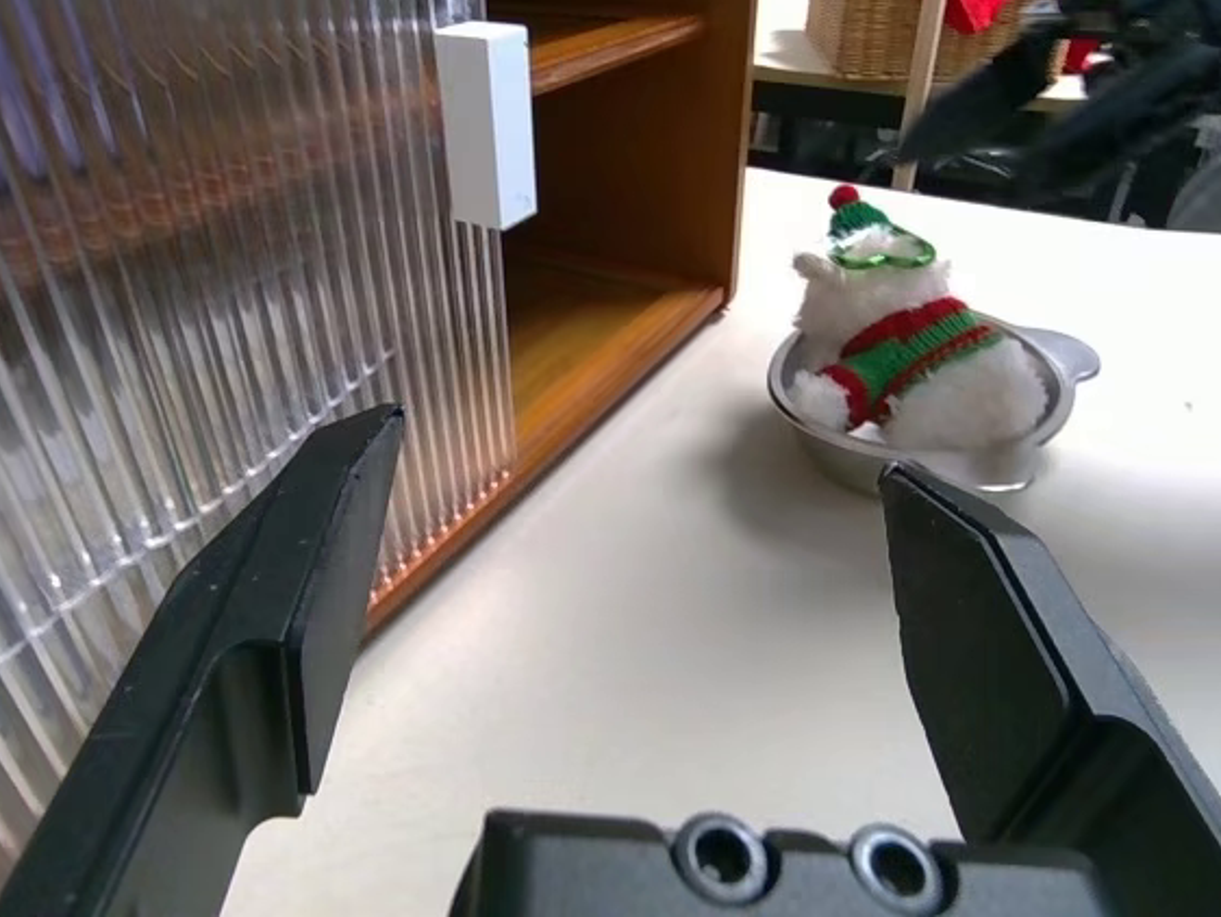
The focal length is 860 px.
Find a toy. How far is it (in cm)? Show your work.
Position in the image: (913, 363)
Opposite edges: (807, 288), (1013, 440)
Span in the image = √((1013 − 807)² + (440 − 288)²) = 256 px
Physical span ≈ 10.4 cm
Depth = focal length × physical span ÷ span in the image = 860 × 10.4 ÷ 256 = 34.9 cm
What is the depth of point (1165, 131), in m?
0.270
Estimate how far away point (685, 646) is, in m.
0.295
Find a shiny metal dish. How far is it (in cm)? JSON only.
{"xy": [850, 459], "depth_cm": 33.6}
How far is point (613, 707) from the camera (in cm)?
27.4
